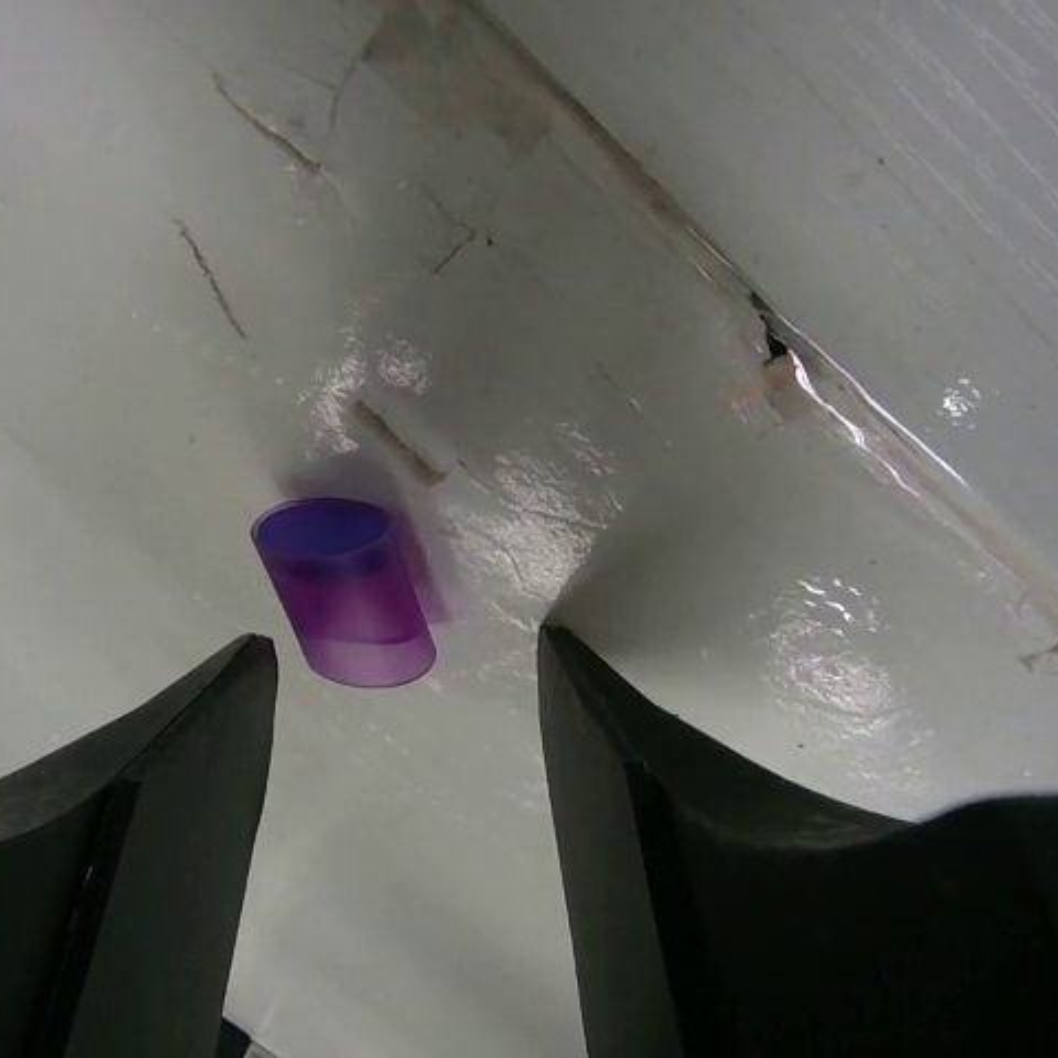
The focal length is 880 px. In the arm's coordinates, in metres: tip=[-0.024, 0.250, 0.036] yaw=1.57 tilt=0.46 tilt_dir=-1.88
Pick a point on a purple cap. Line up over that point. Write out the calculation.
Purple cap: at (331, 556)
Spot straight below the gripper: (442, 590)
Offset right in the picture ≈ -0.014 m
Offset up in the picture ≈ 0.015 m
Picture right, in the arm's axes = (cos(yaw), sin(yaw)) = (cos(1.57), sin(1.57)) = (0.001, 1.000)
Picture up, in the arm's axes = (-sin(yaw), cos(yaw)) = (-1.000, 0.001)
Move = offset right × picture right + offset up × picture up = -0.014 × (0.001, 1.000) + 0.015 × (-1.000, 0.001) = (-0.015, -0.014) m
Target = tip + move = (-0.024, 0.250) + (-0.015, -0.014) = (-0.039, 0.236) m
Distance to move = √((-0.015)² + (-0.014)²) = 0.021 m
Lined up before the move (within 0.02 m)? 0.021 ≥ 0.02, so no
